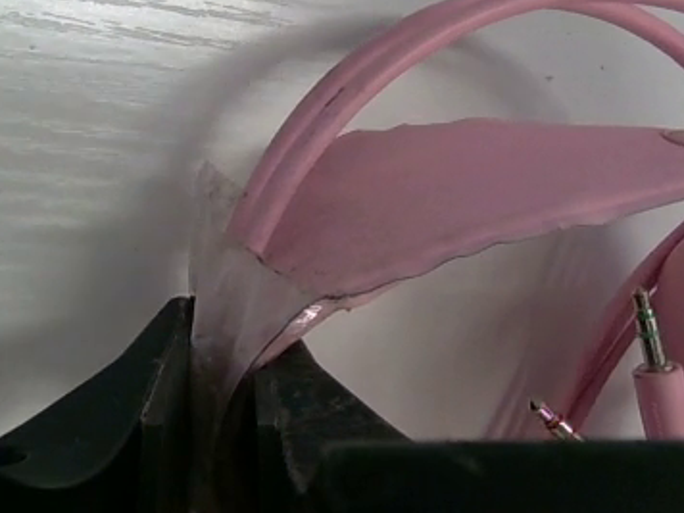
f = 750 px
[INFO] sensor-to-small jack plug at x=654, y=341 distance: 213 millimetres
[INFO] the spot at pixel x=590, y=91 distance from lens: 227 millimetres
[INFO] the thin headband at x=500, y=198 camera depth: 138 millimetres
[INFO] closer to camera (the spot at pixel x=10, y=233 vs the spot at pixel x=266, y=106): the spot at pixel x=10, y=233
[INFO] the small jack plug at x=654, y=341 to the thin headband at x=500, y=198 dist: 99 millimetres
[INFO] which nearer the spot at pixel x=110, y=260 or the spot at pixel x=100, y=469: the spot at pixel x=100, y=469
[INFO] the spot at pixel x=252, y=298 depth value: 119 millimetres
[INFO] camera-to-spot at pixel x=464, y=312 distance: 212 millimetres
